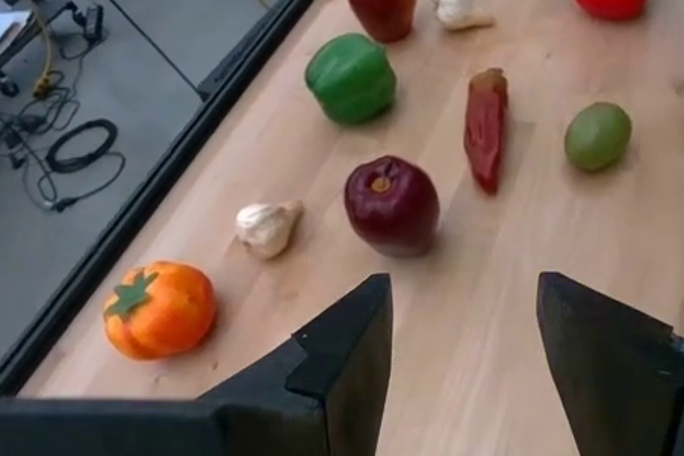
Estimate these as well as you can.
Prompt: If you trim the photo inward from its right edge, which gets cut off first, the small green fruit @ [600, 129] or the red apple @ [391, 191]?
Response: the small green fruit

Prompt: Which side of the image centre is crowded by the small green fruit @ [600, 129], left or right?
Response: right

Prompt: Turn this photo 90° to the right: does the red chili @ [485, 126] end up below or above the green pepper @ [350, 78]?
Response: below

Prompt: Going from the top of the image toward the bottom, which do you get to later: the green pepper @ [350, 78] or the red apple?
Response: the red apple

